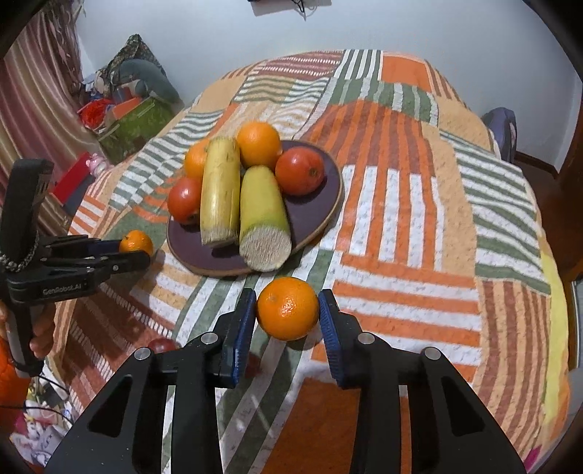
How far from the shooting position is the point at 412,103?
0.29m

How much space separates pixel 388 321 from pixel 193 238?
190mm

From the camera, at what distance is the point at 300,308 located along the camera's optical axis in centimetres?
10.4

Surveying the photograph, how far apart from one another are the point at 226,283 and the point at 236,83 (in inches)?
18.90

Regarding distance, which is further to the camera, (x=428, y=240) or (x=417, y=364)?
(x=428, y=240)

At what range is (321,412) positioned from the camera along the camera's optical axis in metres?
0.10

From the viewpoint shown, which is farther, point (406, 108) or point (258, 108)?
point (258, 108)

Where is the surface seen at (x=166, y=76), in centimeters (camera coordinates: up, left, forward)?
(113.2, 80.9, 107.4)

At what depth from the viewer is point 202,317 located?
0.16 metres

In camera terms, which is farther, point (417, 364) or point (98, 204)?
point (98, 204)

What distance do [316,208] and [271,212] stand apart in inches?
2.02

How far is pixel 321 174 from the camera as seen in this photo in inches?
7.89

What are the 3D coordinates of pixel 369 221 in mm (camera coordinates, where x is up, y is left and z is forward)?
(17, -70, 178)

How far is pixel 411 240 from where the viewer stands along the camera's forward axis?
161mm

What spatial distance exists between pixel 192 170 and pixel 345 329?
22.6 cm

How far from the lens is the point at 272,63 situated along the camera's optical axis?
43.1 cm

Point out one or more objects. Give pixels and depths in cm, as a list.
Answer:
- dark round plate (313, 215): 18.5 cm
- patchwork cover (401, 226): 16.9 cm

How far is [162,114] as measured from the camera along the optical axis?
4.071ft
